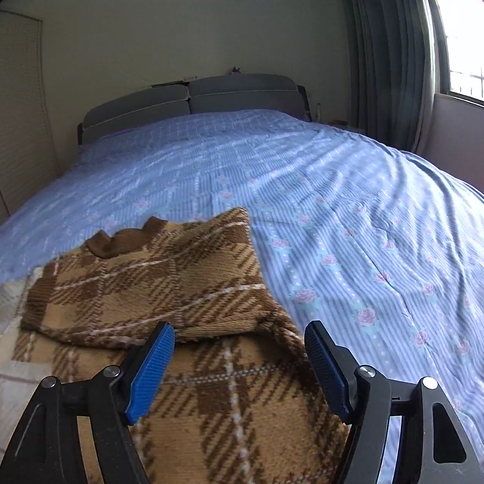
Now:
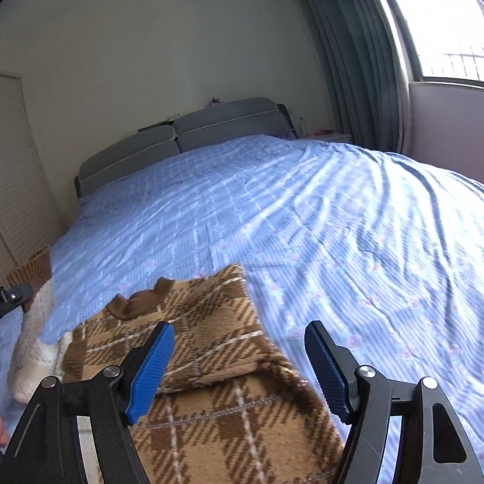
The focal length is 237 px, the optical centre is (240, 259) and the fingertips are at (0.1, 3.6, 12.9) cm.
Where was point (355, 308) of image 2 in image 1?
[368, 281]
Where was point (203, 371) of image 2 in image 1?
[188, 323]
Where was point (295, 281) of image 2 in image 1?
[304, 241]
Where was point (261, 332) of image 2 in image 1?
[264, 286]
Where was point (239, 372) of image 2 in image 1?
[233, 330]
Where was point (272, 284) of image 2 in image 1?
[278, 240]
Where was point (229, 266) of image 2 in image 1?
[234, 209]
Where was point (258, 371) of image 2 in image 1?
[256, 331]
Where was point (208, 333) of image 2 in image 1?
[200, 279]
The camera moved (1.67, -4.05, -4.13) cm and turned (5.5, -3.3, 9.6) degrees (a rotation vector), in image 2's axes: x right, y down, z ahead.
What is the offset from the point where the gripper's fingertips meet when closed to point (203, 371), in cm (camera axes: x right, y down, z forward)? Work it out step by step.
In image 1: (188, 323)
Lens distortion: too large to triangulate
Depth ~ 22.5 cm
Right of the camera ~ -3.9 cm
Down from the camera ~ 11.7 cm
Offset = (right, down, depth) - fingertips = (-3.9, 11.7, 22.5) - (0.1, 3.6, 12.9) = (-4.0, 8.1, 9.6) cm
Between the fingers? no
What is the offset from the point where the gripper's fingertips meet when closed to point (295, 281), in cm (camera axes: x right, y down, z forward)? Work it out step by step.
In image 1: (304, 241)
Lens distortion: small
Corrected for the turn = (304, 241) rotated by (-5.5, 3.3, -9.6) degrees = (316, 252)
Disparity in y = 252 - 281 = -29 px
Pixels from centre = 252 - 259 = -7 px
Depth = (focal length * move down - pixels from centre * move ahead) / disparity = (237 * (-4.05) - (-7) * (-4.13)) / (-29) = (-959.85 - 28.91) / (-29) = -988.76 / (-29) = 34.1 cm
Right of the camera ~ 8.1 cm
Down from the camera ~ 3.2 cm
Offset = (right, down, depth) - fingertips = (8.1, 3.2, 34.1) - (0.1, 3.6, 12.9) = (8.0, -0.4, 21.2) cm
Between the fingers? no
